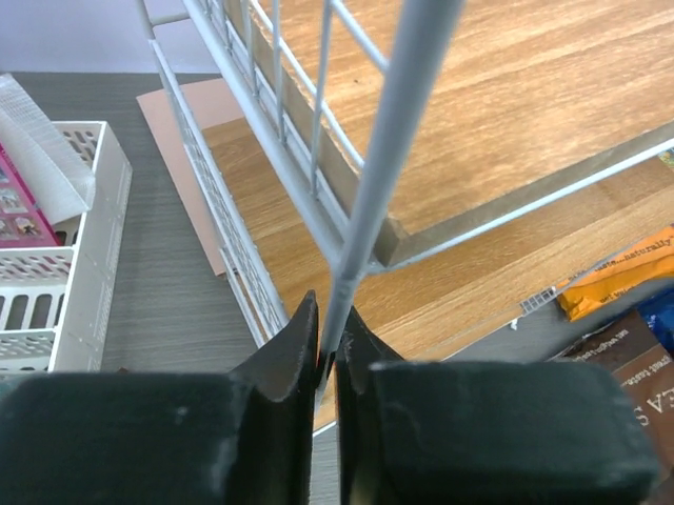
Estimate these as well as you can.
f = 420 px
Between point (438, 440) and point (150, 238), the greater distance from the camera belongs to point (150, 238).
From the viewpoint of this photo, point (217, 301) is 46.9 centimeters away.
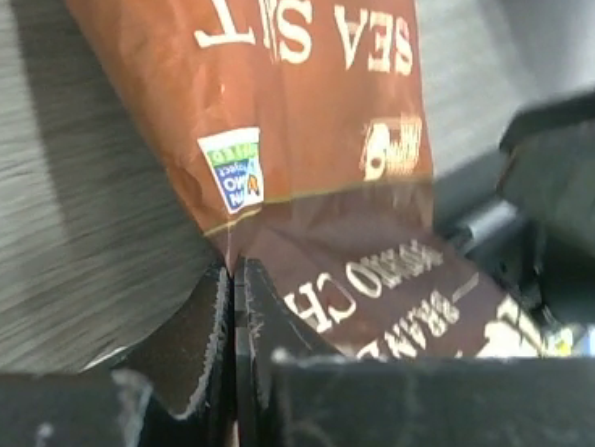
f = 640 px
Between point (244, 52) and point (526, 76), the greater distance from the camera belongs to point (526, 76).
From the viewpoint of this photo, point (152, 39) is 13.6 centimeters away.
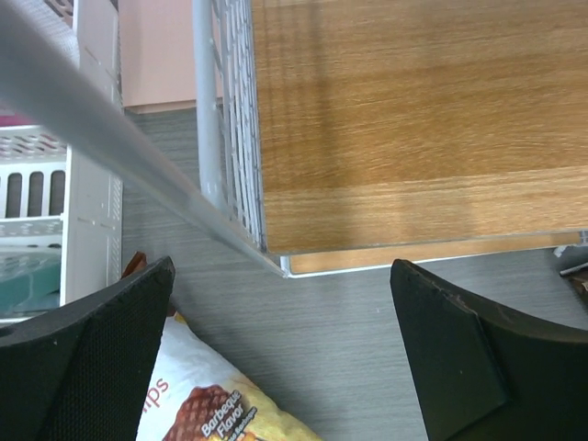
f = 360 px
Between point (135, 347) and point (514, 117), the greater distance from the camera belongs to point (514, 117).
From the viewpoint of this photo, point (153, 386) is 27.0 centimeters away.
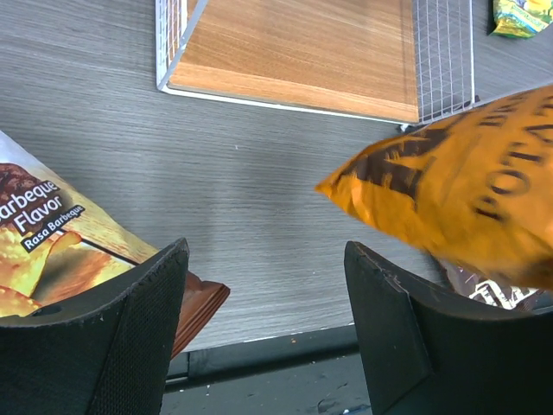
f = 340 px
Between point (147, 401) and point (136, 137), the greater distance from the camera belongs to point (136, 137).
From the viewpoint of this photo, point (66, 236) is 16.7 centimeters away.
